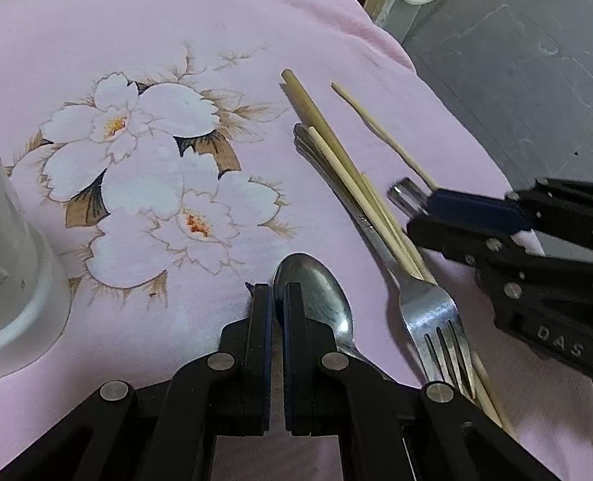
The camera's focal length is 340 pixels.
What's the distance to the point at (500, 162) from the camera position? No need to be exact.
approx. 71 centimetres
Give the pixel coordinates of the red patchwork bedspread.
I'd need a view that shows the red patchwork bedspread, and this one doesn't.
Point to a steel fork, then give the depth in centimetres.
(435, 321), 14 centimetres
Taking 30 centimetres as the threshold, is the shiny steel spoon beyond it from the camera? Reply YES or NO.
NO
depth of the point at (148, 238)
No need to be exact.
approx. 13 centimetres
